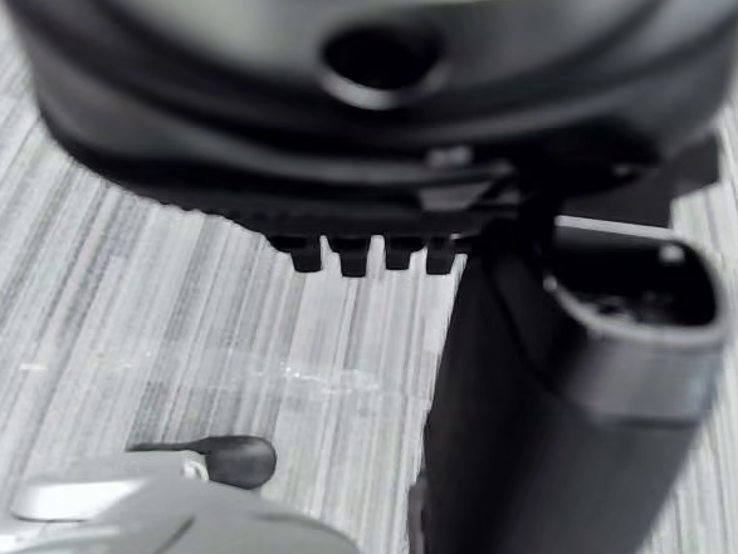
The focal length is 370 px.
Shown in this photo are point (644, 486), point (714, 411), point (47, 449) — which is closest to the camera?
point (644, 486)

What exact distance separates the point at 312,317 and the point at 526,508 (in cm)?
58.2

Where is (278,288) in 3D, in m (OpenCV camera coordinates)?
(-0.148, 0.022, 0.616)

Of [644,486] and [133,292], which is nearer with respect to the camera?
[644,486]

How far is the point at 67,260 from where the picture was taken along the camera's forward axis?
0.56 m

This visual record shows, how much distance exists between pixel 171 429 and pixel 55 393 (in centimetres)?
15.7

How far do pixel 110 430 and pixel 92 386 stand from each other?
0.216 feet

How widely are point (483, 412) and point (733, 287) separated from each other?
3.765ft

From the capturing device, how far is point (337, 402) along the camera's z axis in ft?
1.93

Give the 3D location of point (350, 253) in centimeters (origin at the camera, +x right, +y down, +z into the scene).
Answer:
(-0.5, -0.5, 9.5)

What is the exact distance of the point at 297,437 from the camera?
562 mm

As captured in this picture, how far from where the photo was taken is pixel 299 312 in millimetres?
614

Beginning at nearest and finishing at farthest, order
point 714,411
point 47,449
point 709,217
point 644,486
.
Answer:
1. point 644,486
2. point 47,449
3. point 714,411
4. point 709,217

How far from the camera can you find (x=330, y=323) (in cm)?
62.0

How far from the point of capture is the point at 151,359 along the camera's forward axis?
54.7 centimetres

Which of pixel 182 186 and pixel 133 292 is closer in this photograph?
pixel 182 186

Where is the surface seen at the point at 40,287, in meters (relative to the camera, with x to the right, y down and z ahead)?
(-0.467, 0.016, 0.542)

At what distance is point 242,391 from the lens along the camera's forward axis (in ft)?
1.84

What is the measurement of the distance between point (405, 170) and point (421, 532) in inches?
2.83

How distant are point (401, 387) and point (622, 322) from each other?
0.61 m

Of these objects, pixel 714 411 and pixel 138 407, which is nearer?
pixel 138 407

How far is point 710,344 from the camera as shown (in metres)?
0.04

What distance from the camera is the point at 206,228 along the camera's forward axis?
617 millimetres
